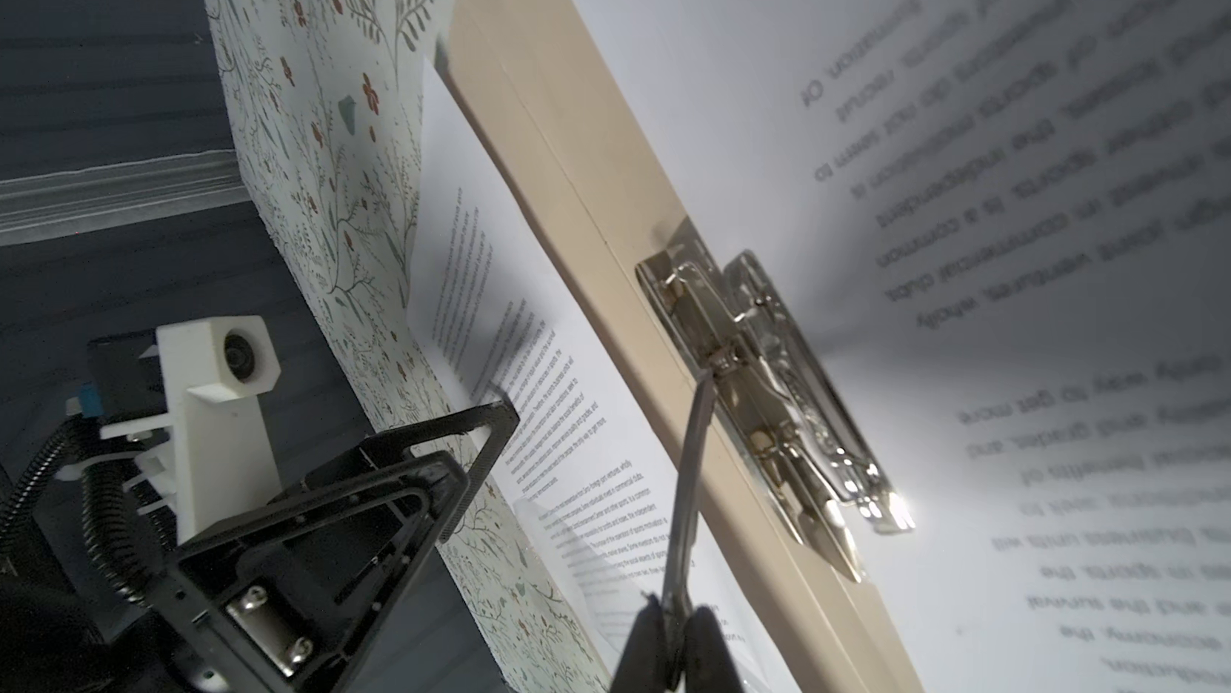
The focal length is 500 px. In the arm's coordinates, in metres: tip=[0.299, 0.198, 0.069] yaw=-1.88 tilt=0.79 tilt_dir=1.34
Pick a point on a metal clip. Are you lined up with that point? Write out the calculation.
Metal clip: pixel (725, 314)
Going straight down, the gripper lands at: (823, 480)
Offset right in the image ≈ -0.033 m
Offset up in the image ≈ 0.034 m
Image right, in the arm's axes = (cos(yaw), sin(yaw)) = (cos(-1.88), sin(-1.88)) = (-0.304, -0.953)
Image up, in the arm's axes = (-sin(yaw), cos(yaw)) = (0.953, -0.304)
Move = offset right × image right + offset up × image up = -0.033 × (-0.304, -0.953) + 0.034 × (0.953, -0.304) = (0.042, 0.021) m
Target = tip + move = (0.299, 0.198) + (0.042, 0.021) = (0.341, 0.219) m
Length of the move = √(0.042² + 0.021²) = 0.047 m
Lined up (within 0.02 m)? 0.047 ≥ 0.02, so no
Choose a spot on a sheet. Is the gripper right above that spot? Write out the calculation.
Sheet: pixel (1046, 144)
Going straight down, the gripper lands at: (823, 480)
Offset right in the image ≈ 0.024 m
Offset up in the image ≈ 0.078 m
Image right, in the arm's axes = (cos(yaw), sin(yaw)) = (cos(-1.88), sin(-1.88)) = (-0.304, -0.953)
Image up, in the arm's axes = (-sin(yaw), cos(yaw)) = (0.953, -0.304)
Move = offset right × image right + offset up × image up = 0.024 × (-0.304, -0.953) + 0.078 × (0.953, -0.304) = (0.067, -0.047) m
Target = tip + move = (0.299, 0.198) + (0.067, -0.047) = (0.366, 0.151) m
Length of the move = √(0.067² + (-0.047)²) = 0.082 m
Lined up (within 0.02 m)? 0.082 ≥ 0.02, so no
